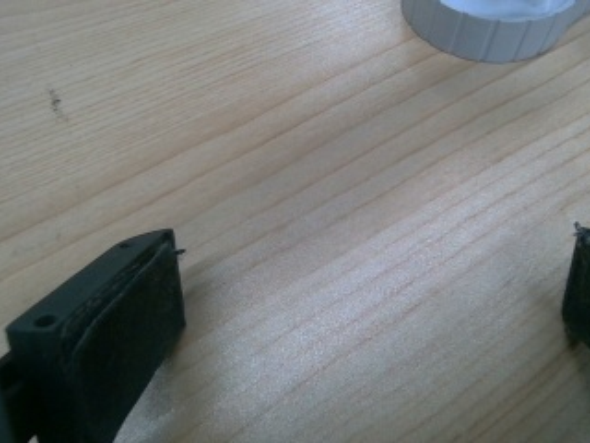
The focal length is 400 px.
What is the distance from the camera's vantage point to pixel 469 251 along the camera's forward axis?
9.9cm

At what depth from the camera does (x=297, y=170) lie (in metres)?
0.115

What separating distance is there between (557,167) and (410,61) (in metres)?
0.057

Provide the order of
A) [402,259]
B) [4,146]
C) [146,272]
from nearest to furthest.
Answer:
[146,272] → [402,259] → [4,146]

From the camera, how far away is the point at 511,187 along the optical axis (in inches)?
4.19

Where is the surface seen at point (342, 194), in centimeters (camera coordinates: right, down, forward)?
(1.3, -0.7, 11.0)

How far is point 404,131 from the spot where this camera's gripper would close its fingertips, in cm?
3.7

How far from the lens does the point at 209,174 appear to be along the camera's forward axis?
0.382ft

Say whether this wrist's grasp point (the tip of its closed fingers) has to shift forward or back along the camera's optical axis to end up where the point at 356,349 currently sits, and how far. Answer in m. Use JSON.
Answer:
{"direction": "back", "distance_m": 0.020}

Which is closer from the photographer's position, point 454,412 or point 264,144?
point 454,412

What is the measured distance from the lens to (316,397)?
0.088 m

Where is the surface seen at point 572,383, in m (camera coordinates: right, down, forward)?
(0.062, 0.036, 0.083)

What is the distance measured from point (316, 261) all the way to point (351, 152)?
35 mm

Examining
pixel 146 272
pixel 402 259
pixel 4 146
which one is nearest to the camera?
pixel 146 272

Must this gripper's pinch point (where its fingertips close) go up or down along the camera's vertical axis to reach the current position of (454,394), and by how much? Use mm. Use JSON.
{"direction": "down", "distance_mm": 32}

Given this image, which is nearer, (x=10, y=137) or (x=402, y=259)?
(x=402, y=259)

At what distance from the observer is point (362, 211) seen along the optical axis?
0.107 meters

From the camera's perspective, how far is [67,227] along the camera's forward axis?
0.112m

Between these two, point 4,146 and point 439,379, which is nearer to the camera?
point 439,379

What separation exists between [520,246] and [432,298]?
0.028 metres

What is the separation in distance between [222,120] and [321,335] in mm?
72

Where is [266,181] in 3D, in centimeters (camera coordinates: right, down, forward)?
(-0.8, -1.1, 11.4)

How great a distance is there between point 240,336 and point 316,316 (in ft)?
0.060

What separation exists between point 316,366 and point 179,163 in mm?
69

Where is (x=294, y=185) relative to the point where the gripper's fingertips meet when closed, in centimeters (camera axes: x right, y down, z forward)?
(-2.0, -1.7, 0.1)

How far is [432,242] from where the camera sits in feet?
0.332

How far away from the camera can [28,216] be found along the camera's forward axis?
11.5cm
